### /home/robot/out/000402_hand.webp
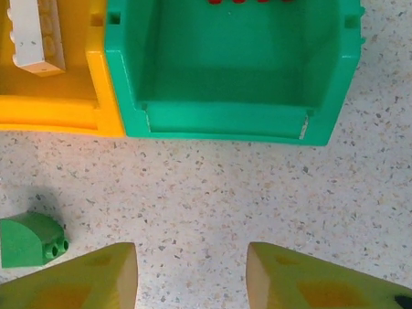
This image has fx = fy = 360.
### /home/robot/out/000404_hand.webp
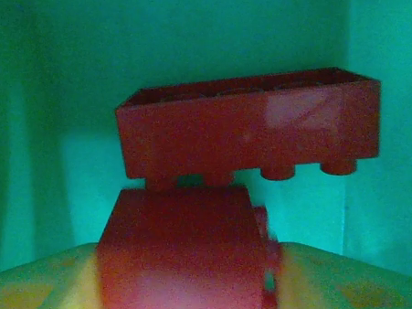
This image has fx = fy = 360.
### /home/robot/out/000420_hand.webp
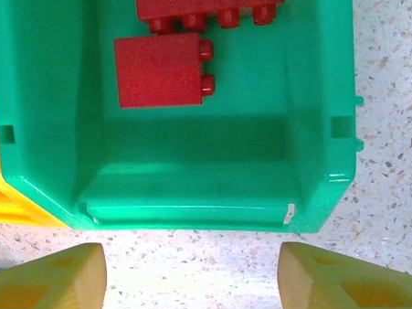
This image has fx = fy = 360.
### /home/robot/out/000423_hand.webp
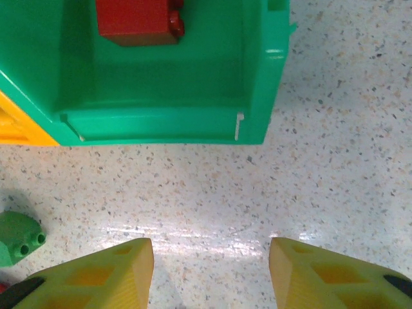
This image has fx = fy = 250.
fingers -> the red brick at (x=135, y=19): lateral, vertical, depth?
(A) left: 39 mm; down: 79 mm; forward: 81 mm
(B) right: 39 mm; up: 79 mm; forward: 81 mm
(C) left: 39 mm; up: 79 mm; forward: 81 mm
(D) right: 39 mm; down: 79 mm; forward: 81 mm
C
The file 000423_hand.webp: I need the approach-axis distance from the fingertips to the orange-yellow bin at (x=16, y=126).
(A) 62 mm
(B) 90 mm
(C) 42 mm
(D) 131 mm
A
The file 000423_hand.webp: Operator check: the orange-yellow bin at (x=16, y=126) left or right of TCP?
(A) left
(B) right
A
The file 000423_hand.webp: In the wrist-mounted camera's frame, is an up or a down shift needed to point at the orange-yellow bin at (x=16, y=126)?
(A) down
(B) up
B
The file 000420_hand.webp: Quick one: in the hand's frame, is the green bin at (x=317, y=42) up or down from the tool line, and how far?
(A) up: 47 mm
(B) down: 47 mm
A
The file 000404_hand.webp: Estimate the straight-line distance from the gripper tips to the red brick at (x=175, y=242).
11 mm
